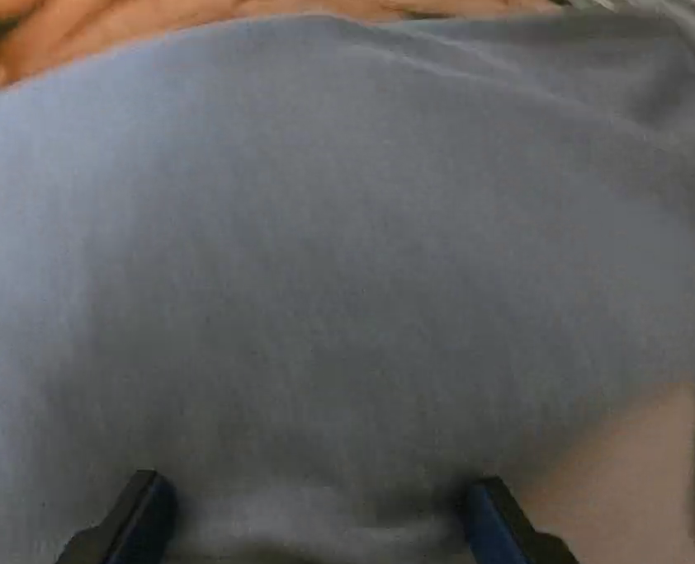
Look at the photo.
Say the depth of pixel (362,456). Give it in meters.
approx. 0.108 m

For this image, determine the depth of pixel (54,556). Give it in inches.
approx. 3.6 in

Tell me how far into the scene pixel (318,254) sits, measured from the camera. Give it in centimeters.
approx. 13.3 cm

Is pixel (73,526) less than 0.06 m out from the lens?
no

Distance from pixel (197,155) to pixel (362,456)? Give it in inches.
approx. 4.0 in

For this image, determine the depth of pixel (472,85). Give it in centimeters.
approx. 17.6 cm

